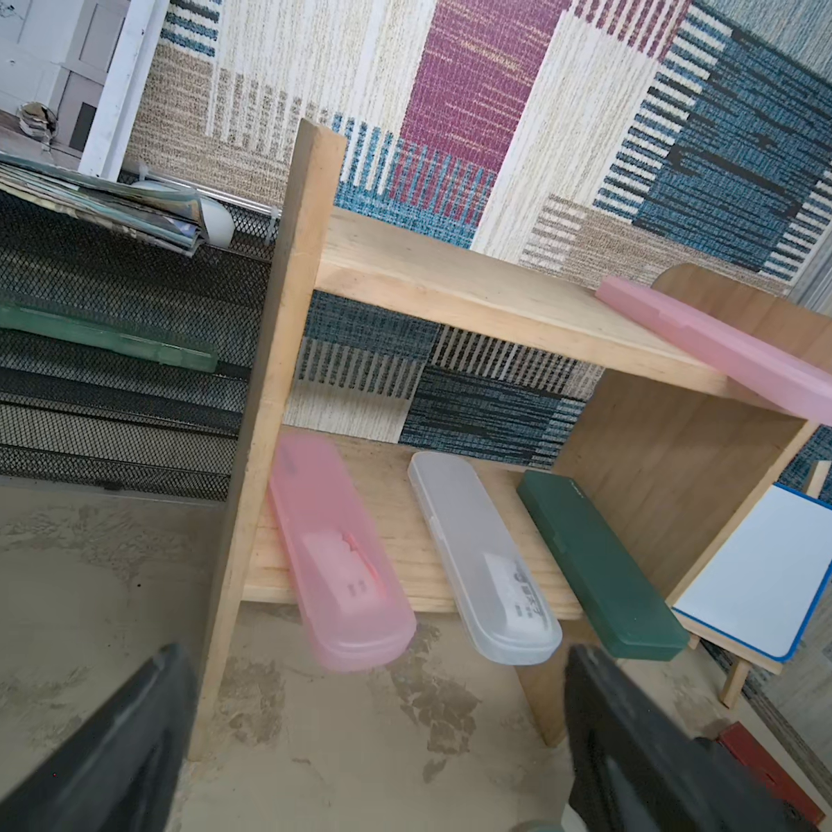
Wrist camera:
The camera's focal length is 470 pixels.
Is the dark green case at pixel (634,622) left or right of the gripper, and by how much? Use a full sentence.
Lining my fingers up with the dark green case at pixel (634,622) takes a sideways move of 203 mm to the right.
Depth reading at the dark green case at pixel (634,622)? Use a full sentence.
From the look of it, the dark green case at pixel (634,622) is 377 mm from the camera.
